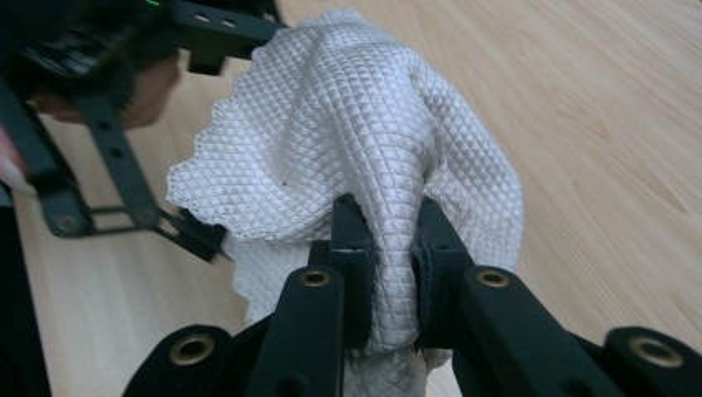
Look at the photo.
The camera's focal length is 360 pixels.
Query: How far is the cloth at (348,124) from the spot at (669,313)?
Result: About 25.3 cm apart.
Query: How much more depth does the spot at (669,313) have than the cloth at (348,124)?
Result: Estimated 12.8 cm.
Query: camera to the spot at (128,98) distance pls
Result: 13.0 cm, roughly.
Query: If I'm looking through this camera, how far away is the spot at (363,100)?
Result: The depth is 9.3 cm.
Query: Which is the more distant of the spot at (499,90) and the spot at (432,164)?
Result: My answer is the spot at (499,90).
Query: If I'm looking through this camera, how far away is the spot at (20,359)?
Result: Around 24.1 cm.
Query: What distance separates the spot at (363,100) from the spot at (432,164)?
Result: Somewhere around 2.8 cm.
